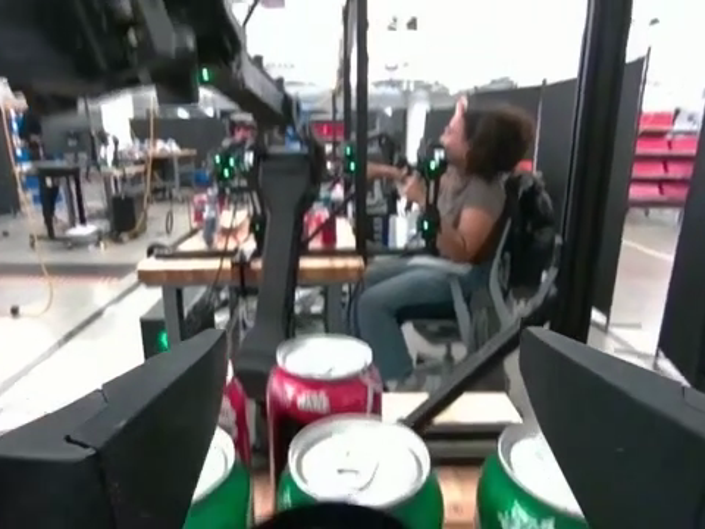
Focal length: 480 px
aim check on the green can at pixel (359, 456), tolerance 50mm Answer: No.
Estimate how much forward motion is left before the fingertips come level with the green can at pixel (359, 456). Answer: 0.051m in the pointing direction.
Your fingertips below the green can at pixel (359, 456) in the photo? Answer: No.
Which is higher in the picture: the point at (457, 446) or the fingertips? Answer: The fingertips are higher in the picture.
